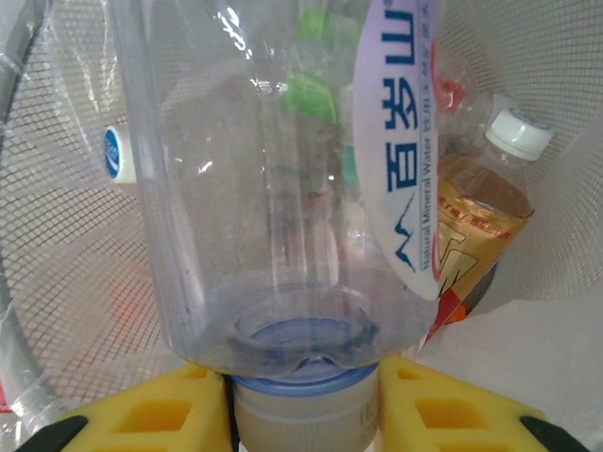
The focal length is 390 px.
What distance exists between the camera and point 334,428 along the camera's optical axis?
0.230 ft

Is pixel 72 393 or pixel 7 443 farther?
pixel 7 443

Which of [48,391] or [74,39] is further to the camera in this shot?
[74,39]

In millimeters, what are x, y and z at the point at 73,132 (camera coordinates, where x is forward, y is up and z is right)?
(176, 43, -104)

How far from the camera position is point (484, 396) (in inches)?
2.74

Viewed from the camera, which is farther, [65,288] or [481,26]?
[481,26]

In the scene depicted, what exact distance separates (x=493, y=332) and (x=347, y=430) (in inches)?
12.28

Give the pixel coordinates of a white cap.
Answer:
[520,135]

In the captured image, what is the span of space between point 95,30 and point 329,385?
0.187 metres

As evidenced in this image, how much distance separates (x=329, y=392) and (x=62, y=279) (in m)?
0.142

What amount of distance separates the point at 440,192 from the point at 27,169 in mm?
208

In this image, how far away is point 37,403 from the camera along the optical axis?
13.0 cm

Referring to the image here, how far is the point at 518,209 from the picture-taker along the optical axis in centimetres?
21.8

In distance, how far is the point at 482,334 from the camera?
0.336 m

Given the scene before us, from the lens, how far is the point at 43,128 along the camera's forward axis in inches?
6.65

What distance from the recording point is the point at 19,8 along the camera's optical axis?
163 millimetres

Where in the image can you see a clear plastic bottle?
[263, 185]

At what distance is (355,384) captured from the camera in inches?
2.76

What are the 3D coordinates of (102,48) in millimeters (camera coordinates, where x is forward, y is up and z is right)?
(179, 82, -92)
